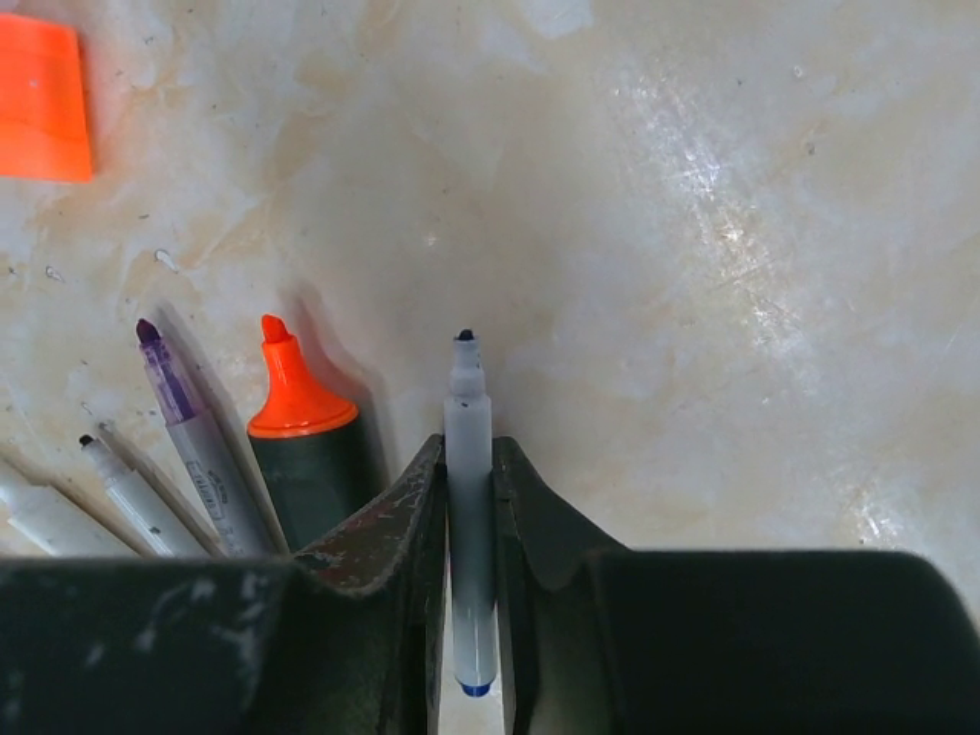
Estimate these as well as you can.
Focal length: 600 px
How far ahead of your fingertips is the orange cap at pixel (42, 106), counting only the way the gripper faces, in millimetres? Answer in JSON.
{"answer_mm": 40}
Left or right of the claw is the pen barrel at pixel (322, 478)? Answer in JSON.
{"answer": "left"}
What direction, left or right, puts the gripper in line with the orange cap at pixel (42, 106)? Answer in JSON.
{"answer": "left"}
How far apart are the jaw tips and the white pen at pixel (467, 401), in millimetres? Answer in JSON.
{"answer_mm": 23}
